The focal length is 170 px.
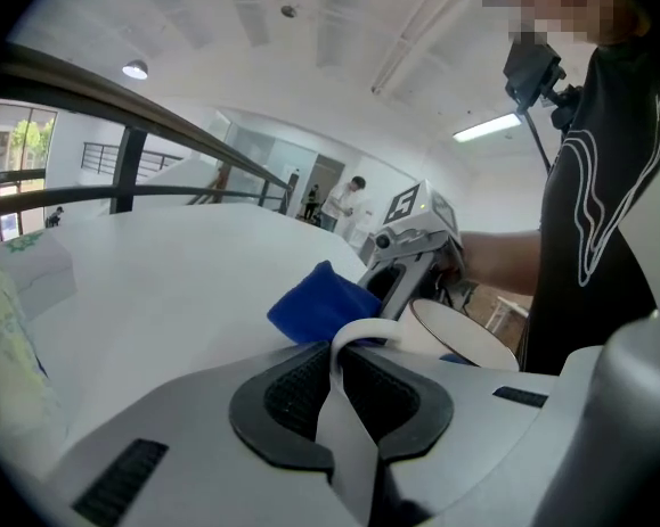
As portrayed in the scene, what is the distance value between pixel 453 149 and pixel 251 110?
4485 millimetres

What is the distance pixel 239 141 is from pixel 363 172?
120.98 inches

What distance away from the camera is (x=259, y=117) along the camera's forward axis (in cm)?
273.7

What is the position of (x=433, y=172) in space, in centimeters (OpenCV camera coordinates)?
(233.4, -205.7, 324.5)

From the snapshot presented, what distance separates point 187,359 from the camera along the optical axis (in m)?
0.099

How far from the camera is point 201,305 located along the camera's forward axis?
0.156m

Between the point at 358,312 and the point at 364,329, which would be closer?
the point at 364,329

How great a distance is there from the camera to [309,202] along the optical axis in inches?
158.41

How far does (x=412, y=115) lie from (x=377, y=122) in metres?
0.851

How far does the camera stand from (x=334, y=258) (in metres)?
0.532

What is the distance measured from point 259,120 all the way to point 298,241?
409.3cm

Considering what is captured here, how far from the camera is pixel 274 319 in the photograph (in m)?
0.116

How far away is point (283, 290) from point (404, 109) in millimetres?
4408

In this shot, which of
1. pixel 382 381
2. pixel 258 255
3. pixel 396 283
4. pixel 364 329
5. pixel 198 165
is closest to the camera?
pixel 382 381

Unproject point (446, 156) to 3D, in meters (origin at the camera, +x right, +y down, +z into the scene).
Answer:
(2.684, -2.480, 3.123)

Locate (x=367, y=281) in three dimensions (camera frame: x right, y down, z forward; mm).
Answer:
(47, 23, 210)

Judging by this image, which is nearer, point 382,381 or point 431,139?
point 382,381

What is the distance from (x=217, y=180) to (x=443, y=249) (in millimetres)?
3812

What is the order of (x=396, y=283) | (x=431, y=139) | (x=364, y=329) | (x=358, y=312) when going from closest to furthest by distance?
(x=364, y=329), (x=358, y=312), (x=396, y=283), (x=431, y=139)

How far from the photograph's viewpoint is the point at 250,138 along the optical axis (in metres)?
3.377

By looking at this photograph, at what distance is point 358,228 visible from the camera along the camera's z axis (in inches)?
128.60

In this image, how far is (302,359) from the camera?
82 mm
